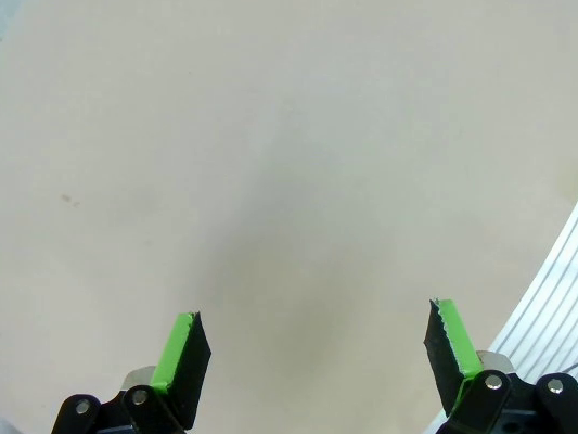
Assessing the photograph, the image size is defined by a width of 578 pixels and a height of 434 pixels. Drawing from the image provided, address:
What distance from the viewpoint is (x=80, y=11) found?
0.31m

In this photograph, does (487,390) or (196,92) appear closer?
(487,390)

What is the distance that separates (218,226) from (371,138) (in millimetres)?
151

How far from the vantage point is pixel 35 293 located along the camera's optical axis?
13.44 inches

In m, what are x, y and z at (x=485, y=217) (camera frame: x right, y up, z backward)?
(0.183, -0.001, -0.336)

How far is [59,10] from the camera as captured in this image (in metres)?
0.31

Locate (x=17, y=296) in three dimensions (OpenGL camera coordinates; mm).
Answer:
(-288, -84, -342)

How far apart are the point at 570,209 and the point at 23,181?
55.7 cm

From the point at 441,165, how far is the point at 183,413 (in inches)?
11.79

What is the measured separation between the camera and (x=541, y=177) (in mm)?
332

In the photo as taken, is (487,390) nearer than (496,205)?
Yes

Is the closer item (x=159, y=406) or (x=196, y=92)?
(x=159, y=406)

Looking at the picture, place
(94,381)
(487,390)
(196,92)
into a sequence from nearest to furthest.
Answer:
(487,390) → (196,92) → (94,381)

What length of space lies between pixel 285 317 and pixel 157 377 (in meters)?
0.25

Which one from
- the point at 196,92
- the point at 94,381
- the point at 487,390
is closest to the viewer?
the point at 487,390

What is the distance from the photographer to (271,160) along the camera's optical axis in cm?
32.8

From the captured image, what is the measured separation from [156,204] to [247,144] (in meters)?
0.10

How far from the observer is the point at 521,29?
313mm

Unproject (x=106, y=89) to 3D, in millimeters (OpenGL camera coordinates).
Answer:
(-166, 114, -318)

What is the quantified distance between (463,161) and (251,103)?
0.641ft

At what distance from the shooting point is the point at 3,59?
31.0 cm

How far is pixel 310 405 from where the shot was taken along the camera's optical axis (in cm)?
35.7

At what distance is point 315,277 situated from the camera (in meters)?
0.34
